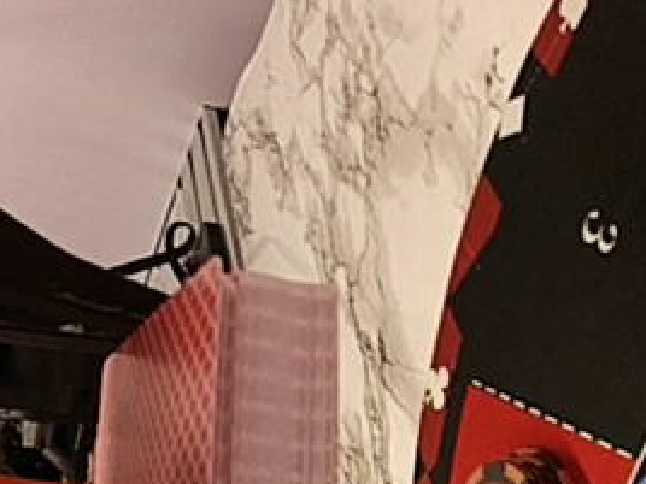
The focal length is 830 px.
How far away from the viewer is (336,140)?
1.297 ft

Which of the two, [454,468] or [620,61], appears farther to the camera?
[454,468]

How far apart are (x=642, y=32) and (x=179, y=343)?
15.9cm

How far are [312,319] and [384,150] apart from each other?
9.88 inches

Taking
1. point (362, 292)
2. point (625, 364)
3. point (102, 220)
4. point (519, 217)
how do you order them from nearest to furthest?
point (625, 364), point (519, 217), point (362, 292), point (102, 220)

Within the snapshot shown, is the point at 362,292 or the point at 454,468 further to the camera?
the point at 362,292

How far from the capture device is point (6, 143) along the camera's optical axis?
64.9 cm

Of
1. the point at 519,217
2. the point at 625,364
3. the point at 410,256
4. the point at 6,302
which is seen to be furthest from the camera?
the point at 410,256

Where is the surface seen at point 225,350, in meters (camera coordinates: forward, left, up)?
(0.098, 0.012, -0.013)

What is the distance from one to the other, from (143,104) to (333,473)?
1.899 ft

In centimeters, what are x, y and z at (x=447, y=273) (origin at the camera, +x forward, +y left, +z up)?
(29.0, -4.3, -1.1)

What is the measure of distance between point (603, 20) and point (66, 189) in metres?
0.561

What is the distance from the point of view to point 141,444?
124 millimetres

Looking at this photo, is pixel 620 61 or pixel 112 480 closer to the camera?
pixel 112 480

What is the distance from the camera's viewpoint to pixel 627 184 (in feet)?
0.684

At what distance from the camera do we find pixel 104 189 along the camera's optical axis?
0.703 metres

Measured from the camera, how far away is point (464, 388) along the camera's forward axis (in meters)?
0.265

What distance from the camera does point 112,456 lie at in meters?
0.143

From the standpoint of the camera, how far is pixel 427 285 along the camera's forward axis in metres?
0.299

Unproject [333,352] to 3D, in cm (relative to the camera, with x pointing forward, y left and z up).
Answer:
(10.4, -0.1, -1.4)

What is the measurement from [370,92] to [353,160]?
32 mm

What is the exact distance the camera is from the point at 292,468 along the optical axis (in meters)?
0.097

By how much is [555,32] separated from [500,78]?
0.112ft
